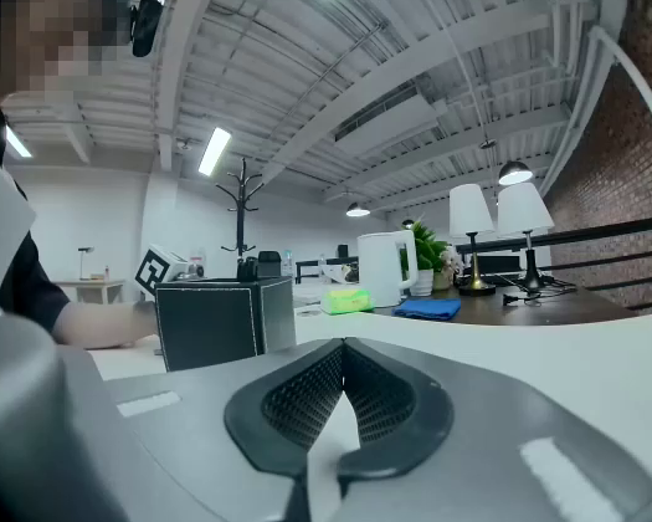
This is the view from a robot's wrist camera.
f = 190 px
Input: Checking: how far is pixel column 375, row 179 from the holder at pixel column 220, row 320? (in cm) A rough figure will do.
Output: 454cm
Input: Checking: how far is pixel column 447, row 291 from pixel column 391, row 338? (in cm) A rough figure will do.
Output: 54cm
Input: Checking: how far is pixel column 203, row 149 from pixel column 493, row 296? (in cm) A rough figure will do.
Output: 446cm
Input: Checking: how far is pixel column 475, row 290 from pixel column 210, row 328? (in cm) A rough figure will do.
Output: 71cm
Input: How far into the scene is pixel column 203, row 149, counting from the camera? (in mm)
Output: 2973mm
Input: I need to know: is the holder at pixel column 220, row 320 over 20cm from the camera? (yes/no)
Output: No
